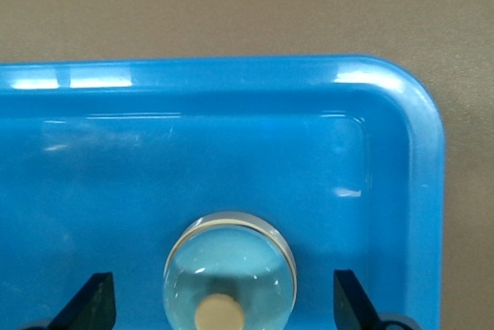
How far does the shiny domed bell at pixel [231, 285] sit to either side of the jaws? Use meters.
right 0.004
What is the distance between the camera and the shiny domed bell at pixel [231, 285]? Use meters. Leave out the unit.
0.152
